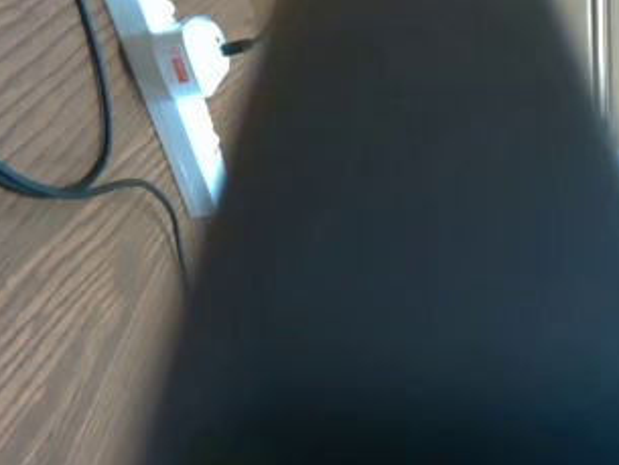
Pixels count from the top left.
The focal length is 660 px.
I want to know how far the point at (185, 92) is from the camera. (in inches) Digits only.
19.2
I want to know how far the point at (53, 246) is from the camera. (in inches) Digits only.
14.5
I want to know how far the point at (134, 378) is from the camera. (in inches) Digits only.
16.7
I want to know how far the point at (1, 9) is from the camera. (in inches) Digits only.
14.2
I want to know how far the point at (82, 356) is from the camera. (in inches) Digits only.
14.9
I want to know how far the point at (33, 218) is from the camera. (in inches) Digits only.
14.1
